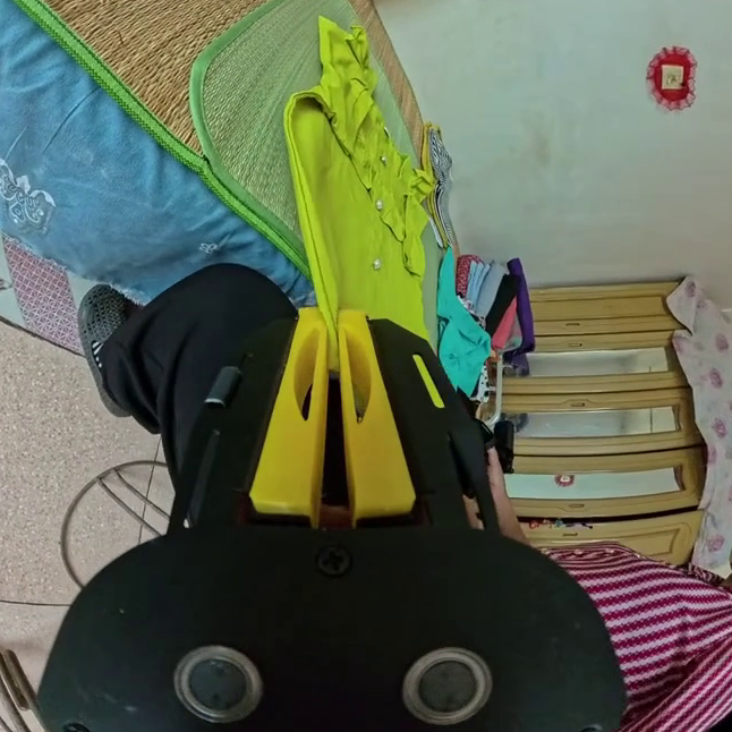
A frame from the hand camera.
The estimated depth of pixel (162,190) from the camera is 8.3 inches.
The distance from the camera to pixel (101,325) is 22.1 inches.
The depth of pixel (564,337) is 79.7 inches.
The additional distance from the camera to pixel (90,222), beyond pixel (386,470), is 6.1 inches.
